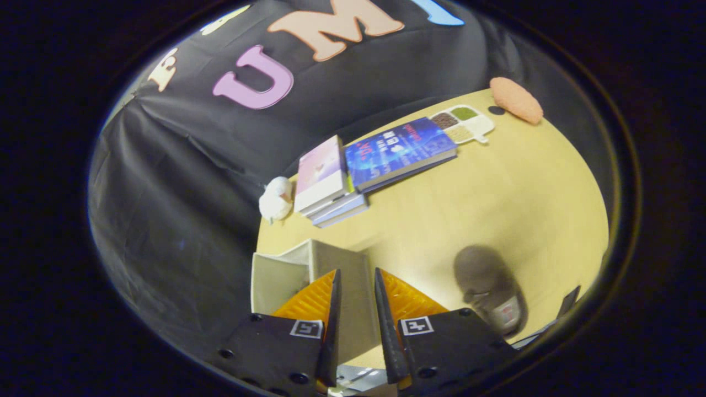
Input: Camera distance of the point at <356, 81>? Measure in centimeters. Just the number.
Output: 49.1
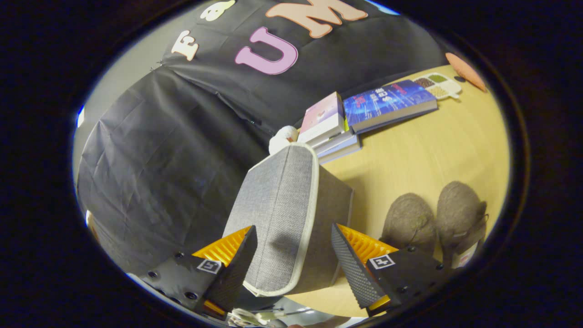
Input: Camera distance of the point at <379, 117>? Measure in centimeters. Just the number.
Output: 30.9
